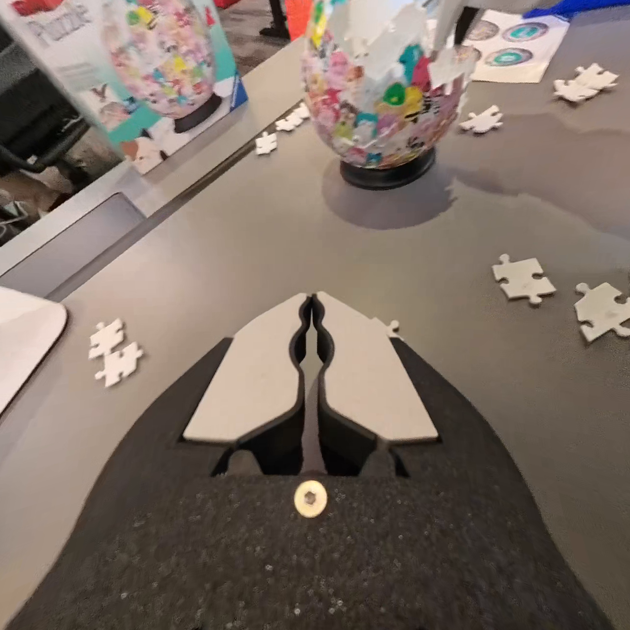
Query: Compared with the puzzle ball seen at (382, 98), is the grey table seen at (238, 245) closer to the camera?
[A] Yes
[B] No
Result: [B]
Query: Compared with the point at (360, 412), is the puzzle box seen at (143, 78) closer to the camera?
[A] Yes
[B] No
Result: [B]
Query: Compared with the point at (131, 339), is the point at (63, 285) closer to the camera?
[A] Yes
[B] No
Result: [B]
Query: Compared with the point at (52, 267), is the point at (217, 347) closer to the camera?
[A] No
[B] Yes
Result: [B]
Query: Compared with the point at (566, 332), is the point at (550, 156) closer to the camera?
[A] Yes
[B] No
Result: [B]
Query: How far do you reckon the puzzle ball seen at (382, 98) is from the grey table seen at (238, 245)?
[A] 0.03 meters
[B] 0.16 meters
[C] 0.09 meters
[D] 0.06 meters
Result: [B]
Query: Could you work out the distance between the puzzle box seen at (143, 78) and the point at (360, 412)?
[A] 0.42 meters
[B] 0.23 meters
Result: [A]
